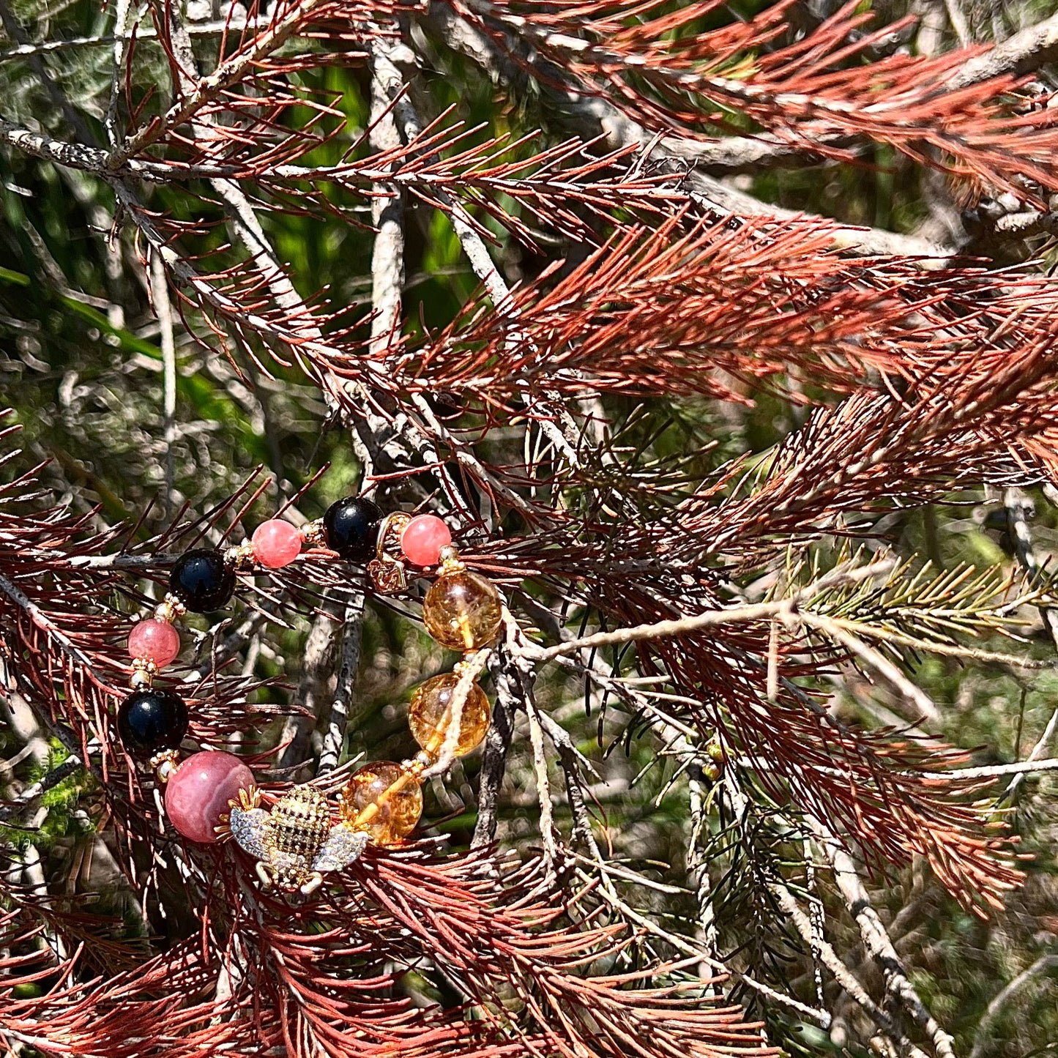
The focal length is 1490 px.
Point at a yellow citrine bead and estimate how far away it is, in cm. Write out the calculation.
Pixel: (441, 711)
Edge pixels: (408, 708), (487, 722)
Size in the image = √((487 − 408)² + (722 − 708)²) = 80 px
Physical size ≈ 1.5 cm
Depth = focal length × physical size ÷ size in the image = 1490 × 1.5 ÷ 80 = 27.9 cm
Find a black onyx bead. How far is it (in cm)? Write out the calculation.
Pixel: (151, 722)
Edge pixels: (121, 737), (184, 705)
Size in the image = √((184 − 121)² + (737 − 705)²) = 71 px
Physical size ≈ 1.2 cm
Depth = focal length × physical size ÷ size in the image = 1490 × 1.2 ÷ 71 = 25.2 cm
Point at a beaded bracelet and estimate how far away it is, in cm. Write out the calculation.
Pixel: (368, 788)
Edge pixels: (194, 839), (447, 531)
Size in the image = √((447 − 194)² + (839 − 531)²) = 399 px
Physical size ≈ 7.1 cm
Depth = focal length × physical size ÷ size in the image = 1490 × 7.1 ÷ 399 = 26.5 cm
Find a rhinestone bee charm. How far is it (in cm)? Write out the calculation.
Pixel: (292, 838)
Edge pixels: (228, 818), (356, 858)
Size in the image = √((356 − 228)² + (858 − 818)²) = 134 px
Physical size ≈ 2.2 cm
Depth = focal length × physical size ÷ size in the image = 1490 × 2.2 ÷ 134 = 24.5 cm
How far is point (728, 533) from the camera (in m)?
0.250
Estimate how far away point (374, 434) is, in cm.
32.7
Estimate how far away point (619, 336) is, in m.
0.233
